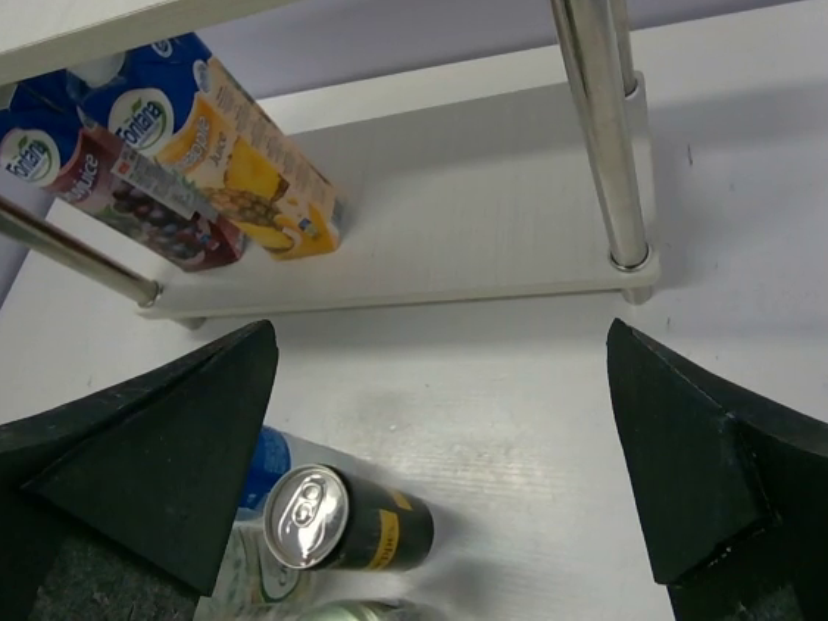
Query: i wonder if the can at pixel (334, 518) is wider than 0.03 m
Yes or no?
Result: Yes.
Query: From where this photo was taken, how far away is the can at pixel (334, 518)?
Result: Estimated at 32 cm.
